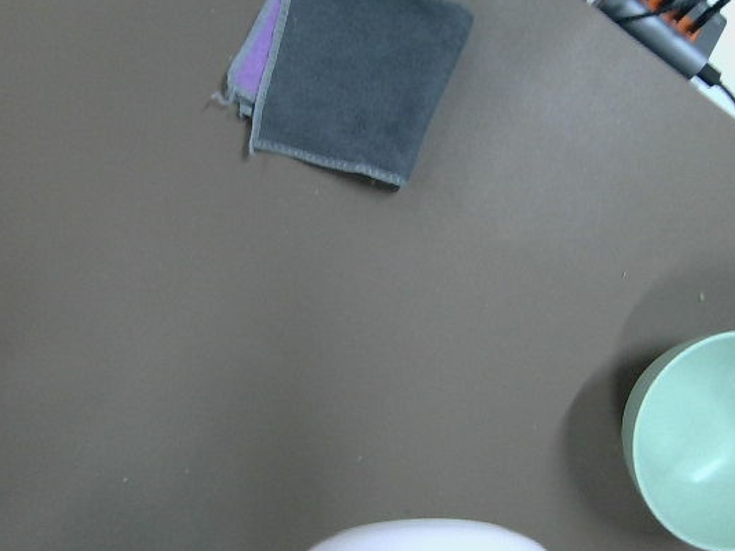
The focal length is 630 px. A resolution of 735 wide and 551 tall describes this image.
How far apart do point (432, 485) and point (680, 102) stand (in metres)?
0.302

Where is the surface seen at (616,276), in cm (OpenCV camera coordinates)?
(16.5, 0.0, 42.1)

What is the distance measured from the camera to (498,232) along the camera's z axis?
0.416 m

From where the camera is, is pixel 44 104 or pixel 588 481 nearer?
pixel 44 104

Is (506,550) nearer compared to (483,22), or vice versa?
(506,550)

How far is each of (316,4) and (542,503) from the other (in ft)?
1.168

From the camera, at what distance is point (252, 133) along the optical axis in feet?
1.320

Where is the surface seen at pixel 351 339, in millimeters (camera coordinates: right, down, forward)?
(-10, 42, 414)

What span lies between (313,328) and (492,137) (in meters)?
0.170

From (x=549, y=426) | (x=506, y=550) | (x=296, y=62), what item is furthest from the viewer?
(x=549, y=426)

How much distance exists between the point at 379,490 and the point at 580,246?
8.25 inches

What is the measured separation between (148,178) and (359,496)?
0.812 ft

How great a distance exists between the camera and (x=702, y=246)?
1.387 feet

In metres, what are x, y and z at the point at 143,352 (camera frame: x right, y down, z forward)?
(-0.144, 0.050, 0.407)

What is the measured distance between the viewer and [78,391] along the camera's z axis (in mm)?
406

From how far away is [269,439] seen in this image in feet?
1.357

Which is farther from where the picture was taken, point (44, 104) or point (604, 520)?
point (604, 520)

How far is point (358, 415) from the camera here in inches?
16.39

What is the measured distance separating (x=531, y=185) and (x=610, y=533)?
0.792 ft

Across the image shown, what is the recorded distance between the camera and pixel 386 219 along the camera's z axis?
0.411m

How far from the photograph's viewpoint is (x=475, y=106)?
1.345ft

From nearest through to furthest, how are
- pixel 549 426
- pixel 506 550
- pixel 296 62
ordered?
pixel 506 550 < pixel 296 62 < pixel 549 426

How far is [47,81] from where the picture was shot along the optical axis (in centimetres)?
39.7
